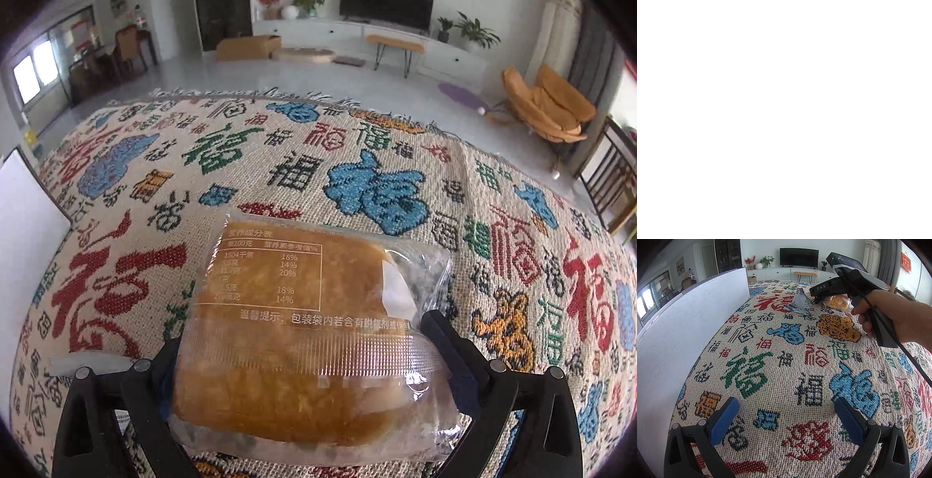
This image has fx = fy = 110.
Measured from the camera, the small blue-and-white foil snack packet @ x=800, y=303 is 19.9 cm away.
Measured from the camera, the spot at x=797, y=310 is 21.2 cm away.
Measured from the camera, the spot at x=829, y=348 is 15.6 cm away.
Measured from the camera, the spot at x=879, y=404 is 10.2 cm away.
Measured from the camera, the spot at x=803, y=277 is 189.6 cm away.
